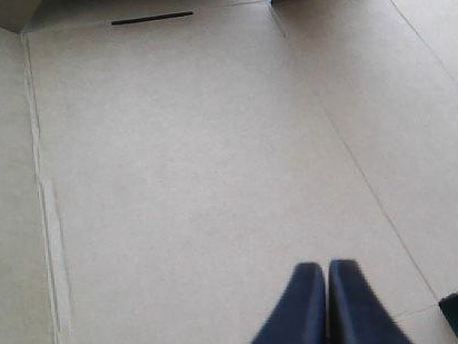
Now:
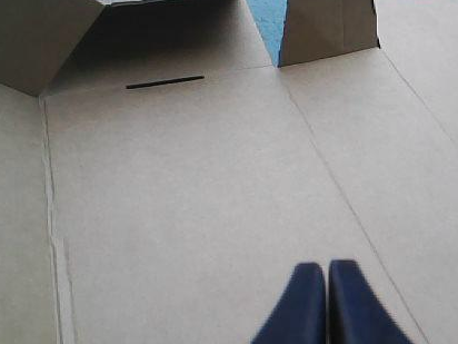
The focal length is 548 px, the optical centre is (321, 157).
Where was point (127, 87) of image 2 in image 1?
[112, 23]
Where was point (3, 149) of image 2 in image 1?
out of view
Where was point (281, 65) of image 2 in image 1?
[274, 1]
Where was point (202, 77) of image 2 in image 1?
[191, 13]
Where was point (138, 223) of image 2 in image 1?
[128, 161]
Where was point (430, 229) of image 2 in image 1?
[428, 168]
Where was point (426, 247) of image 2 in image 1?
[424, 185]
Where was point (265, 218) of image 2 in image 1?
[259, 157]
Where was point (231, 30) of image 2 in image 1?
out of view
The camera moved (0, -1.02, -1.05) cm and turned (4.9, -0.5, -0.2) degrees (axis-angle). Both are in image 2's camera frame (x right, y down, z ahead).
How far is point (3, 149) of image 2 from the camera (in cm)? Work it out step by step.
Match in image 1: out of view, so can't triangulate
Depth by eye: about 36.8 cm
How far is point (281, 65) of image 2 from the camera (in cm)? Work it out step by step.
Match in image 1: (274, 1)
Lens distortion: small
Corrected for the turn = (274, 1) rotated by (-4.9, 0.5, 0.2) degrees = (280, 51)
Parallax in y = 51 - 65 = -14 px
Pixels from centre = 51 - 157 = -106 px
Depth = (focal length * move down - pixels from centre * move ahead) / parallax = (548 * (-1.02) - (-106) * (-1.05)) / (-14) = (-558.96 - 111.3) / (-14) = -670.26 / (-14) = 47.9 cm
